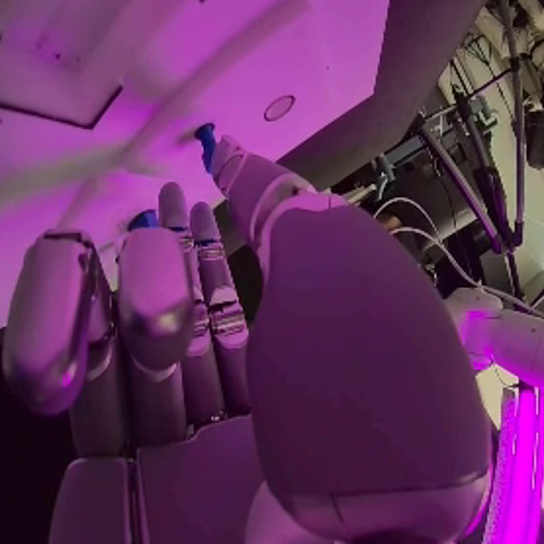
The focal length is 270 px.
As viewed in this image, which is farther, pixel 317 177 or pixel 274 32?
pixel 317 177

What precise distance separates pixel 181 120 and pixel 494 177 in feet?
2.532

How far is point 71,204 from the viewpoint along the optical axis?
4.70 inches

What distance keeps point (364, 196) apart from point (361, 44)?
4.540ft

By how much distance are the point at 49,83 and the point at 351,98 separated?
22.2cm

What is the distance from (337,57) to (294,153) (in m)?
0.134

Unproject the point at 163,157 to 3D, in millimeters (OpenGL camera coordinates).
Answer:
(-61, 51, -135)

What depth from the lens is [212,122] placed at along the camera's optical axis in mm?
132

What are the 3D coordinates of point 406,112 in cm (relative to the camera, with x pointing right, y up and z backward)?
(21.4, 20.2, -35.8)

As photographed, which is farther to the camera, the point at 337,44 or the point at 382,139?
the point at 382,139

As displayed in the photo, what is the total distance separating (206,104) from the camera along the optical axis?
115 mm

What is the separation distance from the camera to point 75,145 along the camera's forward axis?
0.089 m

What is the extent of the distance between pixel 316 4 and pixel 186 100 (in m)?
0.068

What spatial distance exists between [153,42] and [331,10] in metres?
0.088

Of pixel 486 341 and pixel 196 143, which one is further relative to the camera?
pixel 486 341

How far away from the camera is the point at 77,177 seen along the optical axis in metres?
0.106

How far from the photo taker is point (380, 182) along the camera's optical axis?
1267 millimetres

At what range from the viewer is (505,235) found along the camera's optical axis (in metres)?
0.535

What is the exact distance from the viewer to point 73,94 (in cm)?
5.4

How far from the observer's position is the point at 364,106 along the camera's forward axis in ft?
0.830

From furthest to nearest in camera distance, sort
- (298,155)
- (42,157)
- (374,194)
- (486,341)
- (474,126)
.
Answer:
(374,194) > (474,126) > (486,341) > (298,155) > (42,157)

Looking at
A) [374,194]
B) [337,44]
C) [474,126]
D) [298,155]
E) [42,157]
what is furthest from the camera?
[374,194]

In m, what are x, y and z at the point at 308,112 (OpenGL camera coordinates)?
(0.028, 0.098, -0.187)
